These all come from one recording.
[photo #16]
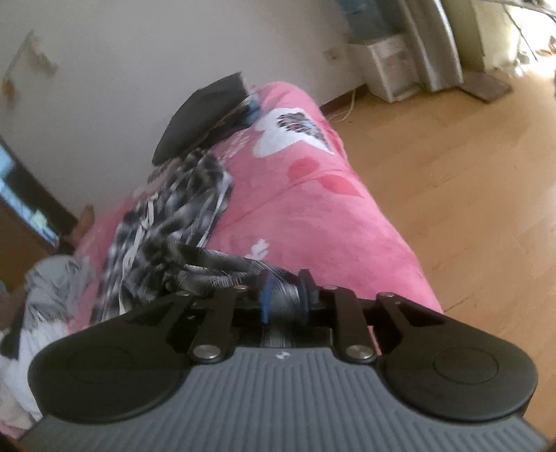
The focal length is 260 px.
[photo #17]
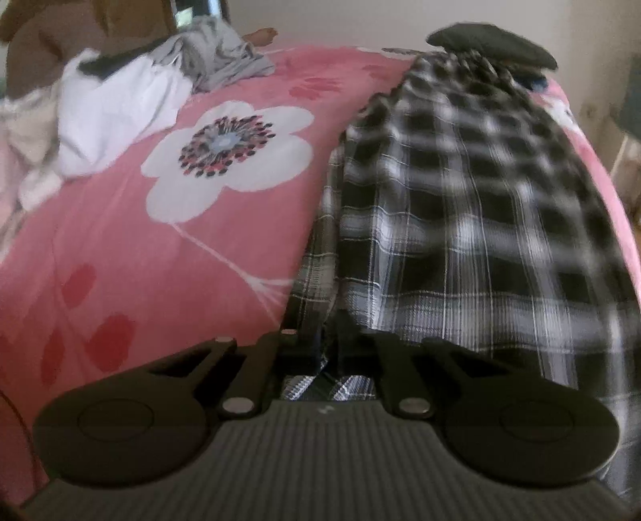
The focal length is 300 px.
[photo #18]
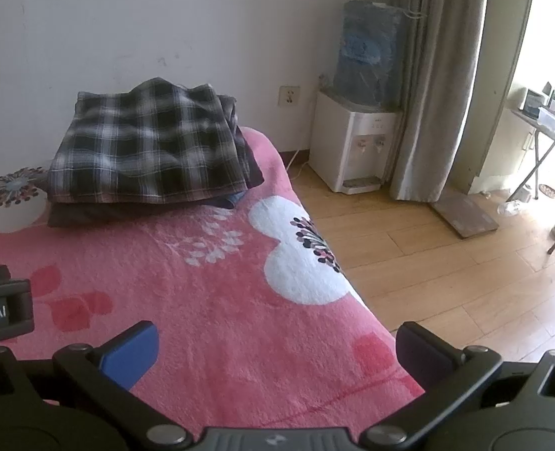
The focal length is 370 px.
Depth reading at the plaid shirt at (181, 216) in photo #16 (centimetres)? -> About 37.2 centimetres.
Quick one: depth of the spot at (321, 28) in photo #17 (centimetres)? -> About 137.0 centimetres.
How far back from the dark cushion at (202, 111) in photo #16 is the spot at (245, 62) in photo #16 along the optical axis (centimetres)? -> About 67.4 centimetres.
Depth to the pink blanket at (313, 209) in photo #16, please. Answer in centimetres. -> About 28.2 centimetres.
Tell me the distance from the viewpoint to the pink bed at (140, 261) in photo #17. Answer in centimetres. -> About 21.6 centimetres.
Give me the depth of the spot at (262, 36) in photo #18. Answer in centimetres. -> About 125.0 centimetres.
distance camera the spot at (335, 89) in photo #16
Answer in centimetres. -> About 141.7 centimetres.
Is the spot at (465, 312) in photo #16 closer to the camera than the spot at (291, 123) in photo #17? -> No.
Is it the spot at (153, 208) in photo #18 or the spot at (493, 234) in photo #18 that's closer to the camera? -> The spot at (153, 208) in photo #18.
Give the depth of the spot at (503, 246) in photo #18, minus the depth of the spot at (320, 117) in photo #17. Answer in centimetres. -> 89.4 centimetres.
